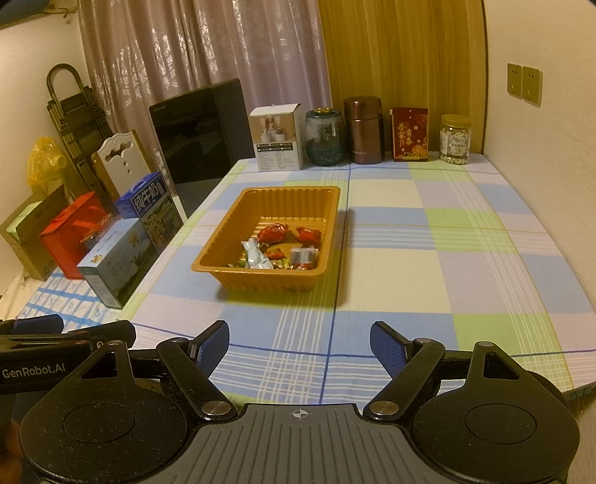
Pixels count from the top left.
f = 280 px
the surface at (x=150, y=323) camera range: 434 mm
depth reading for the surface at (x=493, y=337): 312 mm
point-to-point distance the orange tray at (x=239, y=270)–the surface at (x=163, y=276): 222 mm
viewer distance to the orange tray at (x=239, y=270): 415 mm
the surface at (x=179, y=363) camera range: 72 mm
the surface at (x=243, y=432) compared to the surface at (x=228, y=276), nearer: The surface at (x=243, y=432)
